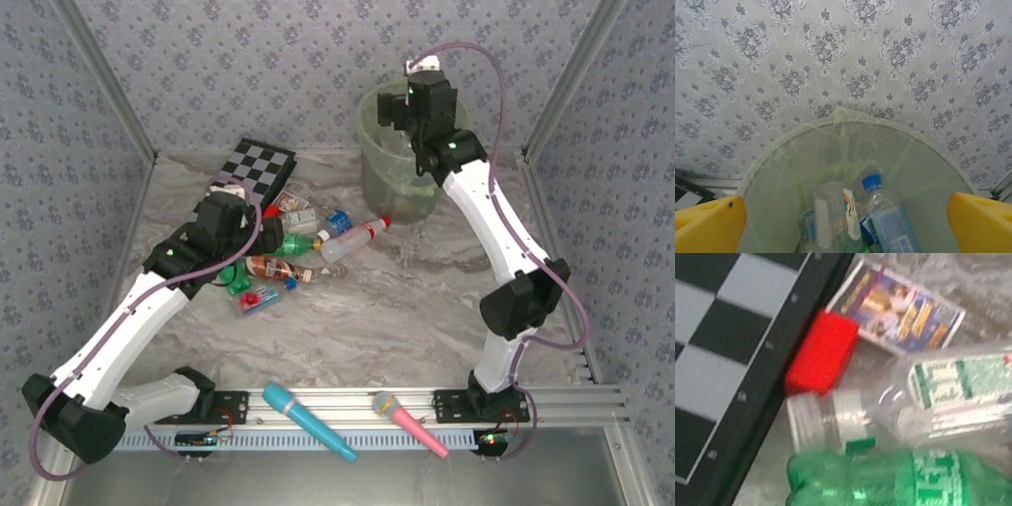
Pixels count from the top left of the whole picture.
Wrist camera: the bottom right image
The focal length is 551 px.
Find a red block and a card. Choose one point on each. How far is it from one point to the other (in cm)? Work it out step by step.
Red block: at (823, 351), depth ≈ 36.2 cm
Card: at (896, 309), depth ≈ 39.8 cm
Difference across the image ≈ 6.0 cm
Depth difference = 39.8 - 36.2 = 3.6 cm
Straight-line distance = sqrt(difference across the image^2 + depth difference^2) = sqrt(6.0^2 + 3.6^2) = 7.0 cm
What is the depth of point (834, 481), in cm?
30.4
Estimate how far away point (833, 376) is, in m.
0.357
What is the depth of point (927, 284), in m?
0.434
